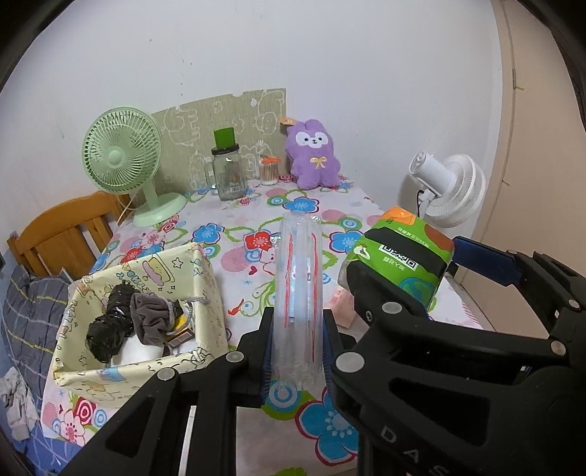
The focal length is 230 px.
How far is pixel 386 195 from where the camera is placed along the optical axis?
0.835m

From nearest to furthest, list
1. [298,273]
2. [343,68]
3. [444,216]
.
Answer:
[298,273], [343,68], [444,216]

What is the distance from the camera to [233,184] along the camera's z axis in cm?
55.5

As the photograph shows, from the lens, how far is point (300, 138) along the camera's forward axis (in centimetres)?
58.8

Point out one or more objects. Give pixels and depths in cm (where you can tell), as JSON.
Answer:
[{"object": "grey cloth", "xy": [153, 319], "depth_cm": 18.7}, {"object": "purple plush rabbit", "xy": [313, 157], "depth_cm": 57.6}, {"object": "clear plastic zip bag", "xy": [299, 271]}, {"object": "green lid", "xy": [224, 138], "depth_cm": 50.3}, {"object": "yellow cartoon-print fabric basket", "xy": [206, 289], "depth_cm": 21.1}, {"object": "green desk fan", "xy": [121, 153], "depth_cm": 36.3}]

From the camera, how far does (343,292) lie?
28.0 cm

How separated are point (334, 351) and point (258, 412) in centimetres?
17.0

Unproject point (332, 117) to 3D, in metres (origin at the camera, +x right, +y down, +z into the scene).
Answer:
(0.124, -0.384, 0.643)

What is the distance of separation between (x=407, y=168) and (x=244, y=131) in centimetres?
61.8

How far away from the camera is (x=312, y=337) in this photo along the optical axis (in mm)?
96

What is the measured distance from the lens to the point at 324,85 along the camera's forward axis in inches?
22.79

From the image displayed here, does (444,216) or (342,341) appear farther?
(444,216)

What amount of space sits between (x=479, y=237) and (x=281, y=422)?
1356mm

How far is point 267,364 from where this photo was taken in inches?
3.05

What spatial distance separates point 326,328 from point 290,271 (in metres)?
0.035

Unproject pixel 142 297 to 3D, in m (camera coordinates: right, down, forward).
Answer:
(-0.155, 0.058, 0.190)

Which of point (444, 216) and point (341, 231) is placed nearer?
point (341, 231)

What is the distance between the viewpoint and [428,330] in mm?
58
